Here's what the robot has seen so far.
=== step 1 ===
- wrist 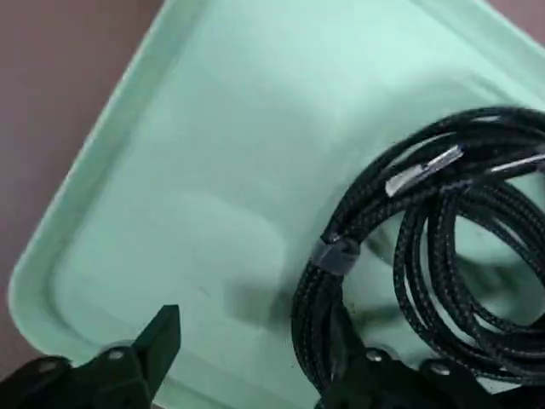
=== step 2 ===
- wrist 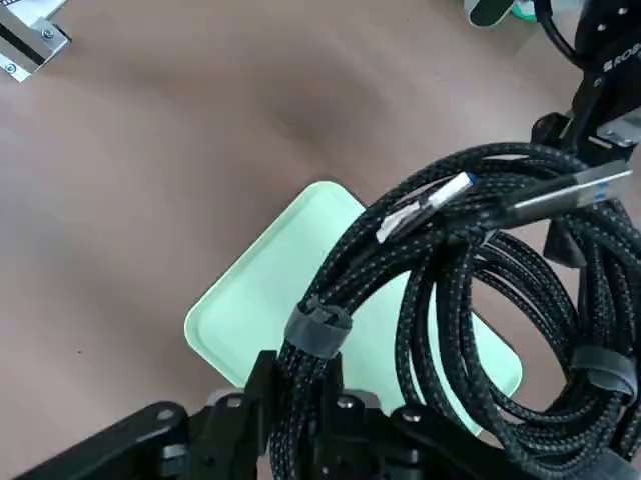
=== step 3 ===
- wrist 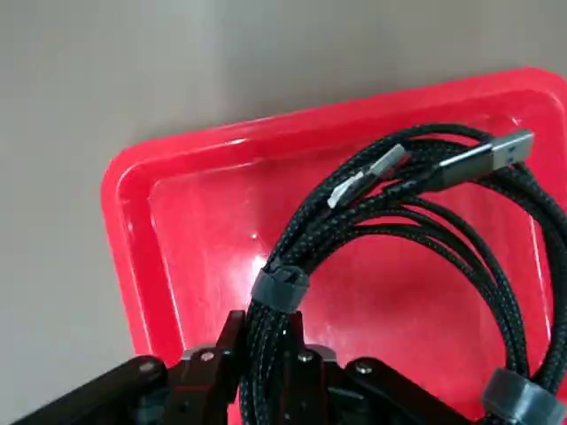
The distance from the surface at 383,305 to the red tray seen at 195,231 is 15.2 cm.
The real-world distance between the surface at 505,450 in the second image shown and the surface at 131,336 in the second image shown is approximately 44.6 cm.
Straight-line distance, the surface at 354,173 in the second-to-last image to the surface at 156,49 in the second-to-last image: 28.5 cm.
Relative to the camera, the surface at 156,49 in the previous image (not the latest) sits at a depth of 47.0 cm.
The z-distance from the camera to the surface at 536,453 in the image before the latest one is 13.8 cm.
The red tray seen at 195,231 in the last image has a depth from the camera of 25.7 cm.
